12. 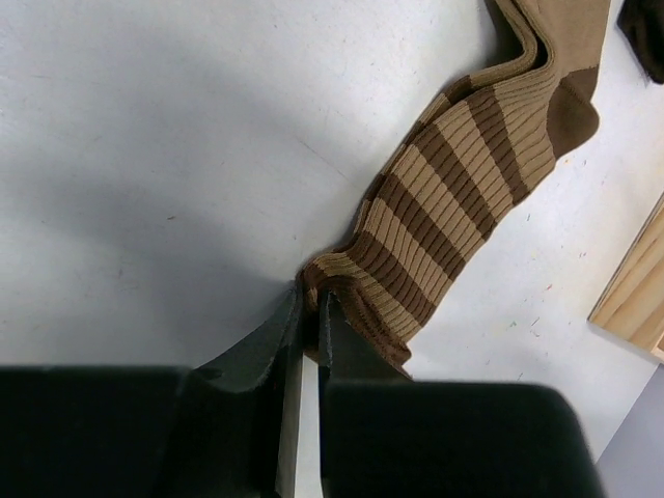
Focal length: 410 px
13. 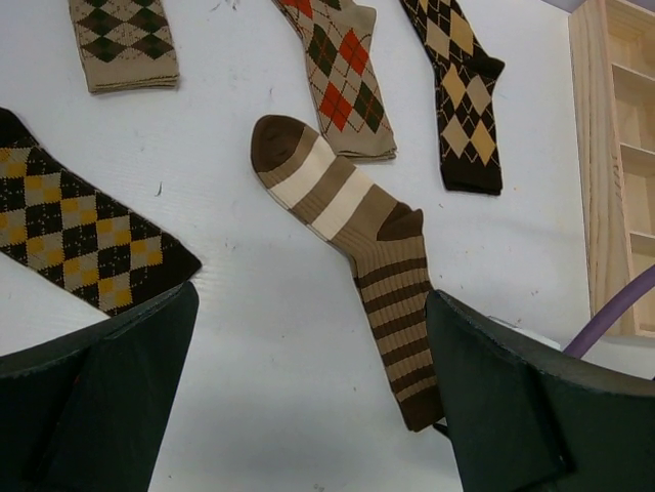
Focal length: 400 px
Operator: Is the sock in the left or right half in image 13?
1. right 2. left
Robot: 2.
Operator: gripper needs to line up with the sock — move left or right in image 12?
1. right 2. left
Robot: 1.
